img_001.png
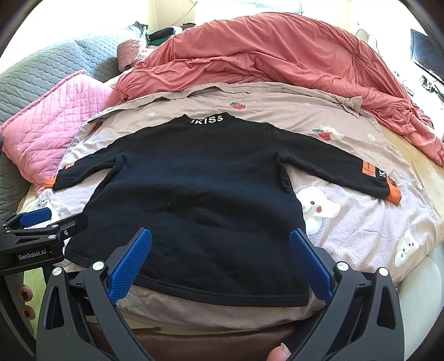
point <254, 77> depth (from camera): 64.8 centimeters.
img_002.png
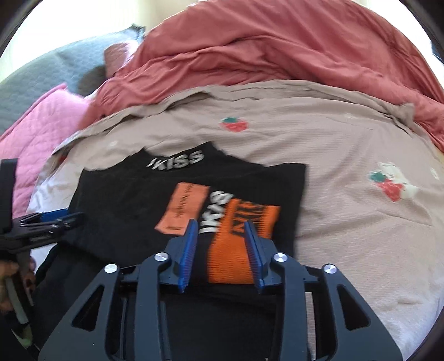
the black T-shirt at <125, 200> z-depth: 20.9 centimeters.
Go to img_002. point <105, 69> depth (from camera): 76.5 centimeters.
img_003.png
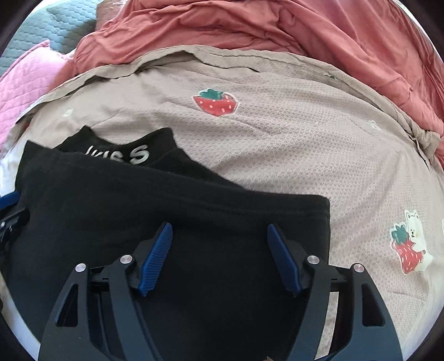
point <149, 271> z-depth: 7.0 centimeters.
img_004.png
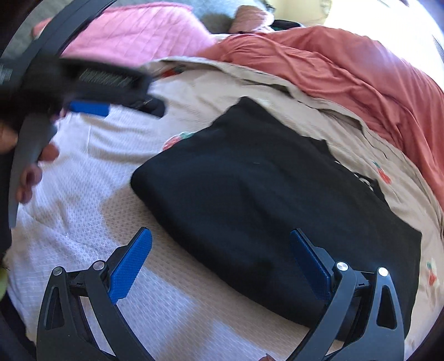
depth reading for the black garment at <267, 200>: 14.6 centimeters.
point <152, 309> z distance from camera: 9.0 centimeters.
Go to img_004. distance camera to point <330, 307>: 3.9 centimeters.
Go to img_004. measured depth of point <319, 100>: 36.1 centimeters.
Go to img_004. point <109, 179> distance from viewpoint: 16.2 centimeters.
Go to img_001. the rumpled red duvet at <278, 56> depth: 56.5 centimeters.
